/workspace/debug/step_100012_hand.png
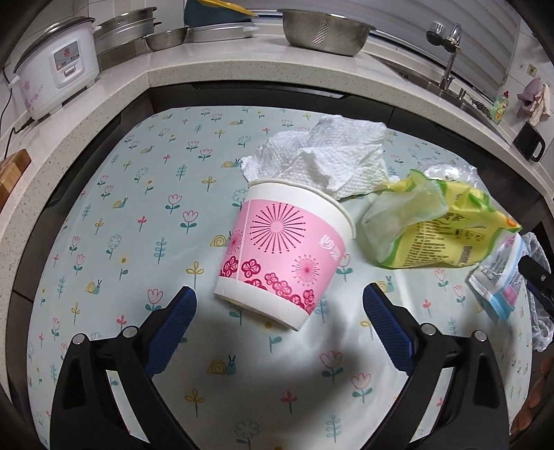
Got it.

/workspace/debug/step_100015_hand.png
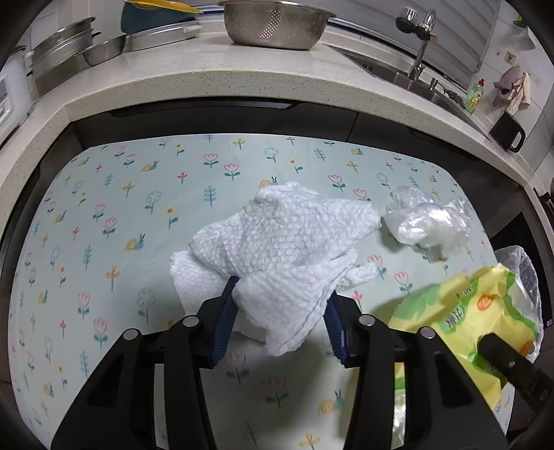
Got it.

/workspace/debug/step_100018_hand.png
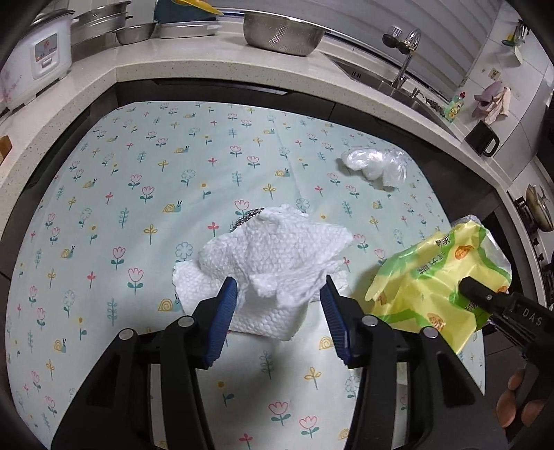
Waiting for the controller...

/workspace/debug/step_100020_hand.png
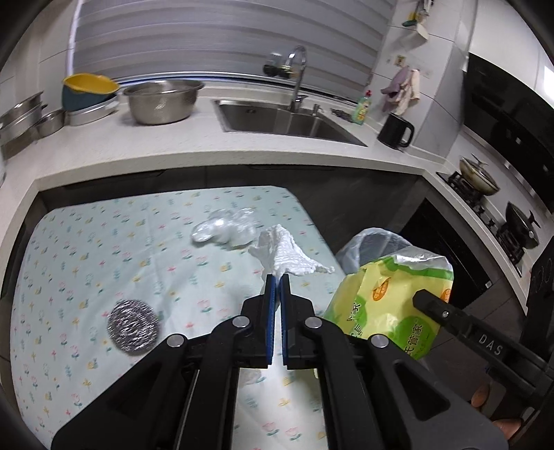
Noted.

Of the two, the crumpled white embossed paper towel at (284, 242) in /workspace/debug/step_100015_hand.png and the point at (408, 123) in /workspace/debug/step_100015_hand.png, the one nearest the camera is the crumpled white embossed paper towel at (284, 242) in /workspace/debug/step_100015_hand.png.
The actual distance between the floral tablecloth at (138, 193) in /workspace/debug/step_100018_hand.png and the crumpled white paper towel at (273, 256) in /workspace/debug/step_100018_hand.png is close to 6.9 in.
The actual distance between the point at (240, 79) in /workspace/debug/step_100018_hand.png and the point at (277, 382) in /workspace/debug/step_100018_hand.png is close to 18.5 in.
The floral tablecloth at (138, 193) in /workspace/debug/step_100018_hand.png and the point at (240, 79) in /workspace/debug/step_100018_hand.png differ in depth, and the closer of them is the floral tablecloth at (138, 193) in /workspace/debug/step_100018_hand.png.
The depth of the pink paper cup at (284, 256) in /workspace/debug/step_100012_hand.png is 4.6 in.
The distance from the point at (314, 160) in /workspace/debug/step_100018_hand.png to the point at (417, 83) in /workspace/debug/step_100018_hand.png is 44.2 in.
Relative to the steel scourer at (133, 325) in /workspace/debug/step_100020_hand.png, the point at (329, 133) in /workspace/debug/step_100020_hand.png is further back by 28.6 in.
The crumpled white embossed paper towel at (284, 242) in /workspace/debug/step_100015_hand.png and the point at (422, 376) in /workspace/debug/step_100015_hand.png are 3.3 in apart.
